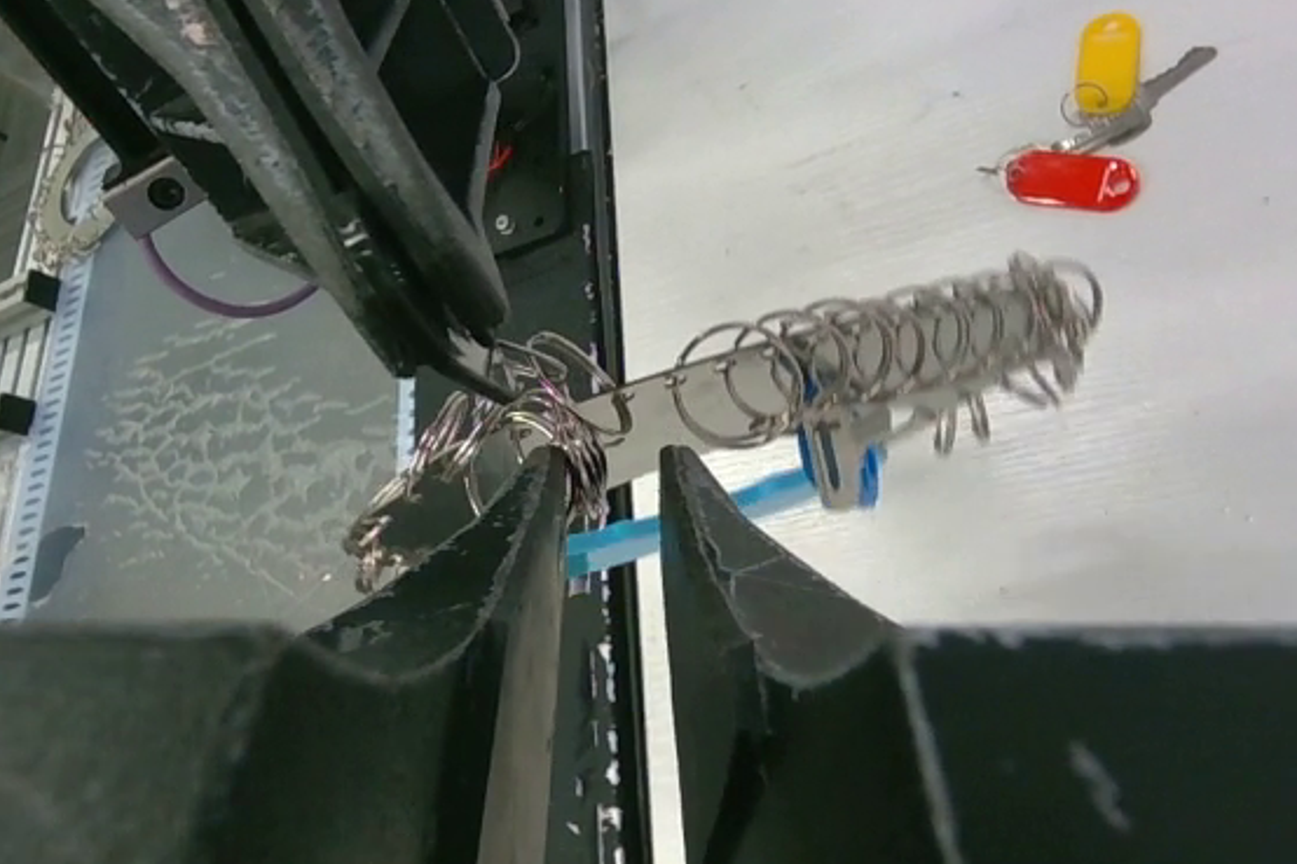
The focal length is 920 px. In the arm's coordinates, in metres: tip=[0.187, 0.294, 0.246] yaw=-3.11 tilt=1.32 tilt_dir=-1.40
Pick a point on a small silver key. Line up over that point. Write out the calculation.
Small silver key: at (1110, 132)
Spot straight below the gripper: (613, 462)
Error right in the picture: about 0.100 m
Error up in the picture: about 0.179 m
Picture right, in the arm's axes = (cos(yaw), sin(yaw)) = (cos(-3.11), sin(-3.11)) = (-1.000, -0.032)
Picture up, in the arm's axes = (-sin(yaw), cos(yaw)) = (0.032, -1.000)
Move = error right * picture right + error up * picture up = 0.100 * (-1.000, -0.032) + 0.179 * (0.032, -1.000) = (-0.094, -0.182) m
Target = tip + move = (0.187, 0.294) + (-0.094, -0.182) = (0.093, 0.112) m
Length of the move = sqrt((-0.094)^2 + (-0.182)^2) = 0.205 m
Lined up to begin with (within 0.02 m)? 0.205 >= 0.02, so no
